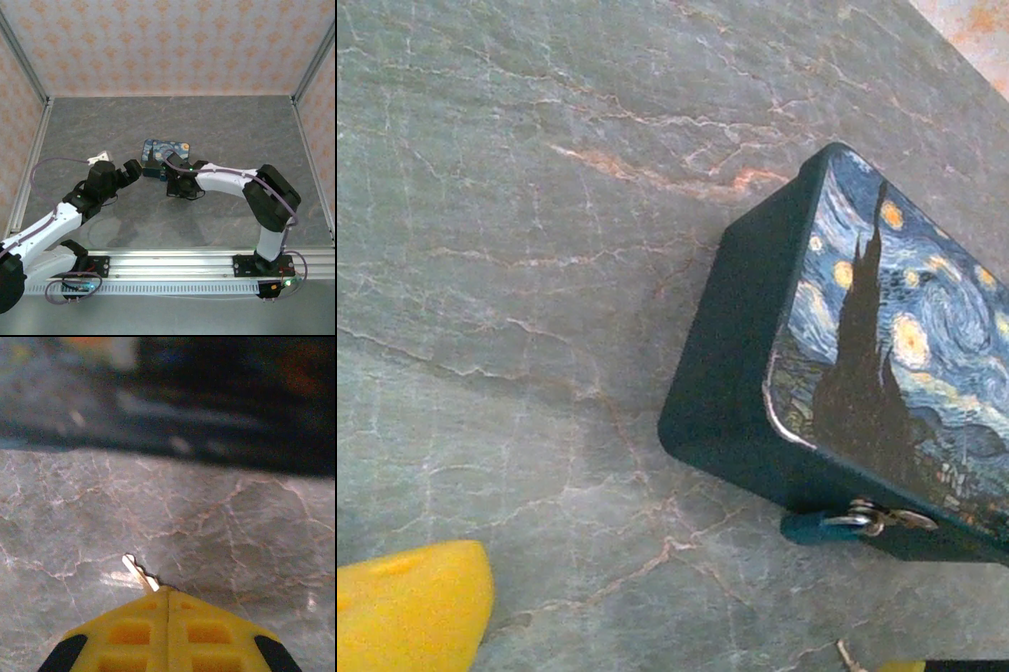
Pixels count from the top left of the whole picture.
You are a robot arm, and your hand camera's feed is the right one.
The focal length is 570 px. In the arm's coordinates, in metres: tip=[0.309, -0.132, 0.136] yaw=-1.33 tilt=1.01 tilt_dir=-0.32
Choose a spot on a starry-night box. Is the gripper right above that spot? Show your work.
Starry-night box: at (908, 332)
Where the gripper would land: (523, 554)
Error right in the image ≈ 0.114 m
Error up in the image ≈ 0.081 m
Image right, in the arm's axes = (cos(yaw), sin(yaw)) = (cos(-1.33), sin(-1.33)) = (0.238, -0.971)
Image up, in the arm's axes = (-sin(yaw), cos(yaw)) = (0.971, 0.238)
Move = error right · image right + error up · image up = 0.114 · (0.238, -0.971) + 0.081 · (0.971, 0.238) = (0.106, -0.091) m
Goal = tip + move = (0.309, -0.132) + (0.106, -0.091) = (0.415, -0.223) m
Distance to move = √(0.106² + (-0.091)²) = 0.140 m
Lined up (within 0.02 m)? 0.140 ≥ 0.02, so no
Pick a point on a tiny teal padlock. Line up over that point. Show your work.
Tiny teal padlock: at (823, 526)
Where the gripper would land: (523, 554)
Error right in the image ≈ 0.113 m
Error up in the image ≈ 0.009 m
Image right, in the arm's axes = (cos(yaw), sin(yaw)) = (cos(-1.33), sin(-1.33)) = (0.238, -0.971)
Image up, in the arm's axes = (-sin(yaw), cos(yaw)) = (0.971, 0.238)
Move = error right · image right + error up · image up = 0.113 · (0.238, -0.971) + 0.009 · (0.971, 0.238) = (0.036, -0.108) m
Goal = tip + move = (0.309, -0.132) + (0.036, -0.108) = (0.345, -0.240) m
Distance to move = √(0.036² + (-0.108)²) = 0.114 m
Lined up before moving (within 0.02 m)? 0.114 ≥ 0.02, so no
